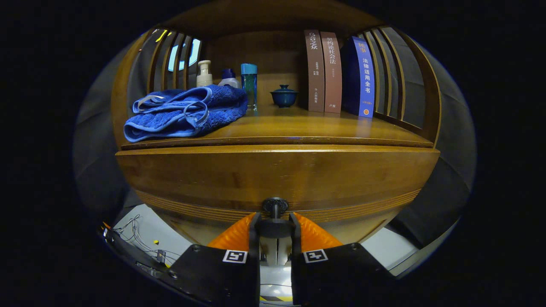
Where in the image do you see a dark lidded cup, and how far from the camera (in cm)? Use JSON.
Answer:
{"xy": [283, 96], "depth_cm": 30.6}

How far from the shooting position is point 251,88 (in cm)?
29.4

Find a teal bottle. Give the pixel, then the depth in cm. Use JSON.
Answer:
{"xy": [249, 85], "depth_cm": 28.6}

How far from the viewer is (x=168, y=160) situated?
0.109 metres

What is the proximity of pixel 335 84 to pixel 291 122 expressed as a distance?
197 millimetres

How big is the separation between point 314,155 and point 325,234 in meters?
0.073

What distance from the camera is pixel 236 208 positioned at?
0.136 meters

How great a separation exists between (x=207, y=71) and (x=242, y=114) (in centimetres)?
21.1

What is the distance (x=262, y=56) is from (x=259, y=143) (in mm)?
430

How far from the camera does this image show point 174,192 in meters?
0.130

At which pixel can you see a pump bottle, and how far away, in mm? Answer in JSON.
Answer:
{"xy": [204, 74], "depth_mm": 259}

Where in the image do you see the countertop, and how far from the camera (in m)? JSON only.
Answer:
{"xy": [298, 126], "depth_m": 0.150}

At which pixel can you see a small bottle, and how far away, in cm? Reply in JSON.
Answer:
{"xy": [229, 78], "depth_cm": 28.9}

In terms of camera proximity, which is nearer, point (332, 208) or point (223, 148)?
point (223, 148)

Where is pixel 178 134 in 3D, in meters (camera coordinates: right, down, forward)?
(-0.107, -0.031, 0.123)

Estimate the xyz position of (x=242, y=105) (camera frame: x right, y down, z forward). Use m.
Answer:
(-0.064, -0.117, 0.239)

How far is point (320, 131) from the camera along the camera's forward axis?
130mm

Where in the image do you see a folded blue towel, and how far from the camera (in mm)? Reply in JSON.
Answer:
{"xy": [185, 113], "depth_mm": 103}

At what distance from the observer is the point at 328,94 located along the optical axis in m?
0.266

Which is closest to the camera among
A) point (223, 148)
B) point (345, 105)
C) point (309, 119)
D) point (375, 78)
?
point (223, 148)

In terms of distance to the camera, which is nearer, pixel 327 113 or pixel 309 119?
pixel 309 119

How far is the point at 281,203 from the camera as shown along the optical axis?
12.6 cm

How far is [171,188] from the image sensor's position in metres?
0.128
